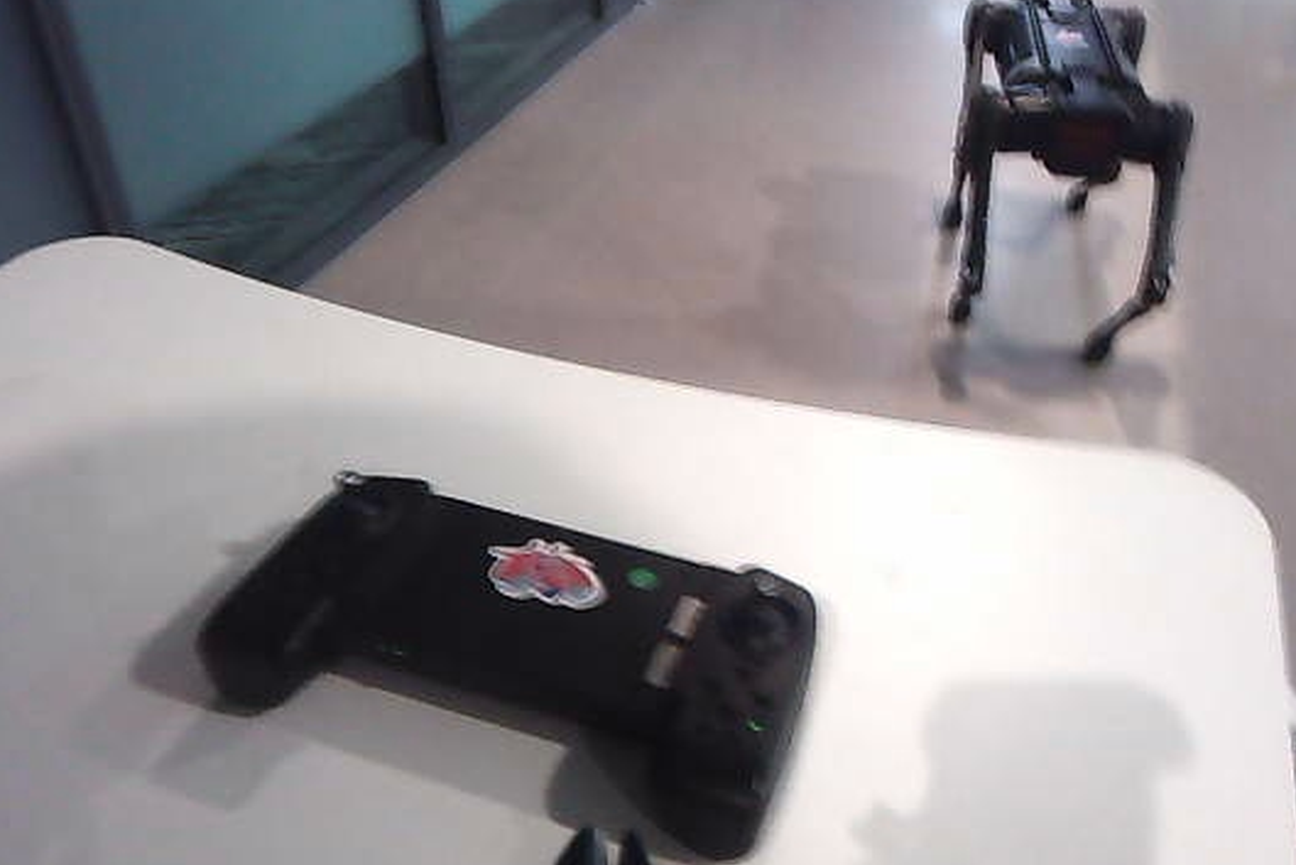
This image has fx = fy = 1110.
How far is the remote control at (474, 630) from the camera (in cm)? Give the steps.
Actual size ≈ 20.8 cm
Endpoints: (260, 562), (795, 733)
Size in pixels = √((795 − 260)² + (733 − 562)²) = 562 px
Depth = focal length × actual size ÷ size in pixels = 1110 × 20.8 ÷ 562 = 41.1 cm
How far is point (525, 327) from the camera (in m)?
1.917
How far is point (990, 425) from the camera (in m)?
1.710
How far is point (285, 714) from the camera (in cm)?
41.6
